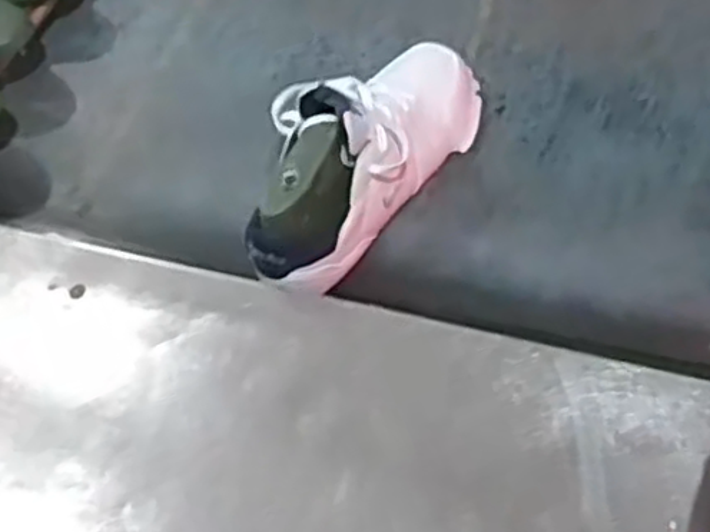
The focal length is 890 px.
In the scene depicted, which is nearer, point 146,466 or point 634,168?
point 146,466

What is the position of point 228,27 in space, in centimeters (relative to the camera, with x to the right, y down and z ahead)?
(-13.5, -25.8, 96.3)

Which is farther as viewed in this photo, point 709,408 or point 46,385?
point 46,385

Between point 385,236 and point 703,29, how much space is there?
42.0 centimetres

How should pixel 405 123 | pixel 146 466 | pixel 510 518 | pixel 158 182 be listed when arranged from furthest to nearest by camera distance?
pixel 158 182 > pixel 405 123 > pixel 146 466 > pixel 510 518

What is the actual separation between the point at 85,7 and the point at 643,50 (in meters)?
0.618

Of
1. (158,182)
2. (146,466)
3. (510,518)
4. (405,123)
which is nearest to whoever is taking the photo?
(510,518)

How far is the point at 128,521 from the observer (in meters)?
0.673

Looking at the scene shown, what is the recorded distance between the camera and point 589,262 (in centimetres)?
76.2

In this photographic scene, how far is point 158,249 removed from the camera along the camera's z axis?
806mm

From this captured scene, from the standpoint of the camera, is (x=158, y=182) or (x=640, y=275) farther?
(x=158, y=182)

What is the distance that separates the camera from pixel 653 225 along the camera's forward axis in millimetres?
769

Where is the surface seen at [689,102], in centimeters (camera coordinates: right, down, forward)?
(33.1, -16.1, 83.5)

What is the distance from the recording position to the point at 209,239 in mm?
796

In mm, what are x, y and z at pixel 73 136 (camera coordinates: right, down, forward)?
(-276, -132, 924)

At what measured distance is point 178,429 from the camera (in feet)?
2.325

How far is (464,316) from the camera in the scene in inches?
29.74

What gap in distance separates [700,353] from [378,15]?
48.7 cm

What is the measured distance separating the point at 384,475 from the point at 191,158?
1.252 ft

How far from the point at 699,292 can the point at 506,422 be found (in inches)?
8.45

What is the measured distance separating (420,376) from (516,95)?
13.17 inches

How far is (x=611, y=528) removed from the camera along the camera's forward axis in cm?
61.7

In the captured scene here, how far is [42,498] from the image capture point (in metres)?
0.686
